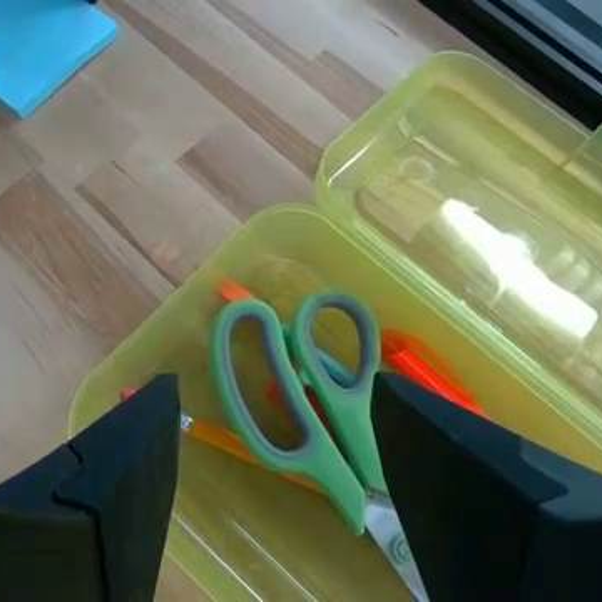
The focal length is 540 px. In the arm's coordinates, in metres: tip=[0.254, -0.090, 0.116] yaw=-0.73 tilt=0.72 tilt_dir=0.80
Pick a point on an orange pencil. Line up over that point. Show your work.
Orange pencil: at (223, 438)
Where the gripper would land: (251, 446)
Offset right in the picture ≈ -0.011 m
Offset up in the picture ≈ 0.005 m
Picture right, in the arm's axes = (cos(yaw), sin(yaw)) = (cos(-0.73), sin(-0.73)) = (0.745, -0.667)
Picture up, in the arm's axes = (-sin(yaw), cos(yaw)) = (0.667, 0.745)
Move = offset right · picture right + offset up · picture up = -0.011 · (0.745, -0.667) + 0.005 · (0.667, 0.745) = (-0.005, 0.011) m
New position = tip + move = (0.254, -0.090) + (-0.005, 0.011) = (0.249, -0.079) m
Length of the move = √((-0.005)² + 0.011²) = 0.012 m
Lined up to begin with (within 0.02 m)? 0.012 < 0.02, so yes
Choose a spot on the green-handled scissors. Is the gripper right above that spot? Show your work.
Green-handled scissors: at (298, 393)
Where the gripper would land: (251, 446)
Offset right in the picture ≈ 0.017 m
Offset up in the picture ≈ 0.020 m
Picture right, in the arm's axes = (cos(yaw), sin(yaw)) = (cos(-0.73), sin(-0.73)) = (0.745, -0.667)
Picture up, in the arm's axes = (-sin(yaw), cos(yaw)) = (0.667, 0.745)
Move = offset right · picture right + offset up · picture up = 0.017 · (0.745, -0.667) + 0.020 · (0.667, 0.745) = (0.026, 0.004) m
New position = tip + move = (0.254, -0.090) + (0.026, 0.004) = (0.280, -0.086) m
Length of the move = √(0.026² + 0.004²) = 0.026 m
Lined up (within 0.02 m)? 0.026 ≥ 0.02, so no
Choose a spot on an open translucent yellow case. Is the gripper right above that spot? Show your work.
Open translucent yellow case: at (524, 251)
Where the gripper would land: (251, 446)
Offset right in the picture ≈ 0.141 m
Offset up in the picture ≈ 0.101 m
Picture right, in the arm's axes = (cos(yaw), sin(yaw)) = (cos(-0.73), sin(-0.73)) = (0.745, -0.667)
Picture up, in the arm's axes = (-sin(yaw), cos(yaw)) = (0.667, 0.745)
Move = offset right · picture right + offset up · picture up = 0.141 · (0.745, -0.667) + 0.101 · (0.667, 0.745) = (0.172, -0.019) m
New position = tip + move = (0.254, -0.090) + (0.172, -0.019) = (0.426, -0.109) m
Length of the move = √(0.172² + (-0.019)²) = 0.173 m
Lined up (within 0.02 m)? 0.173 ≥ 0.02, so no
